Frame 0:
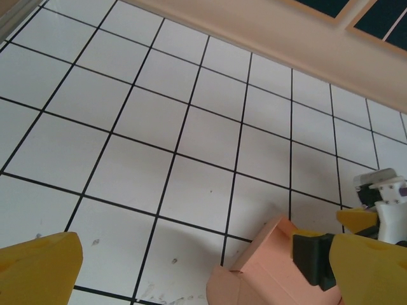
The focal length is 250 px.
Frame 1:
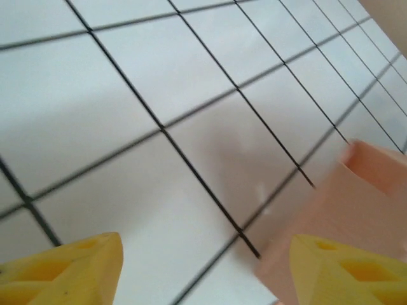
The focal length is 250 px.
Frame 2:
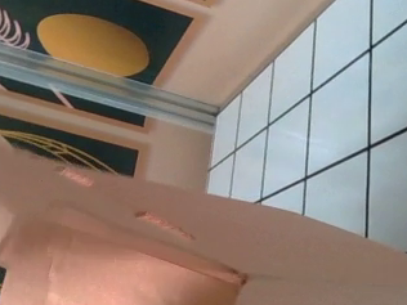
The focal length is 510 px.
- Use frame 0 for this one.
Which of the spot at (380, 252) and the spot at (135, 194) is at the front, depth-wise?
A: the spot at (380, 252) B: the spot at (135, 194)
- A: the spot at (380, 252)
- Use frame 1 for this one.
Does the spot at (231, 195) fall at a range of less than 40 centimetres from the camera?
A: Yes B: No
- A: Yes
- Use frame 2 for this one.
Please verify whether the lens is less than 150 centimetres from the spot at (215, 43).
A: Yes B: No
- A: Yes
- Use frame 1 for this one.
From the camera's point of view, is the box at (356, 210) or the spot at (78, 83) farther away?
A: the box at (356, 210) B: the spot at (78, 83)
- B: the spot at (78, 83)
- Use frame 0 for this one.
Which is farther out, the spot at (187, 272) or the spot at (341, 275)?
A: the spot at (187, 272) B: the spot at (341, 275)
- A: the spot at (187, 272)
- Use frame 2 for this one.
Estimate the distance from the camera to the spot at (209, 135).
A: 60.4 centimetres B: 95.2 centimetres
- B: 95.2 centimetres
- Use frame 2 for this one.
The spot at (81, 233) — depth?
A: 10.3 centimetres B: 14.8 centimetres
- A: 10.3 centimetres
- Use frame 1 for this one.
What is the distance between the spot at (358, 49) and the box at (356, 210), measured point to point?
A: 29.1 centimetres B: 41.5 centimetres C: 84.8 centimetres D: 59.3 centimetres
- B: 41.5 centimetres
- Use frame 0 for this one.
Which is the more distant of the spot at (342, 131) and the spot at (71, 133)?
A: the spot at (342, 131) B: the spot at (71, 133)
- A: the spot at (342, 131)
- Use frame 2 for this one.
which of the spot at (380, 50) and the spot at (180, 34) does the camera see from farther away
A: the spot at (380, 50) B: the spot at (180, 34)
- B: the spot at (180, 34)
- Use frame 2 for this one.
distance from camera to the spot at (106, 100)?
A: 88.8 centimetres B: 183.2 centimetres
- A: 88.8 centimetres
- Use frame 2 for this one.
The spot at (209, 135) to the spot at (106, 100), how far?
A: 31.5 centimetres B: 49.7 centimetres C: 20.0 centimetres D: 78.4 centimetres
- C: 20.0 centimetres
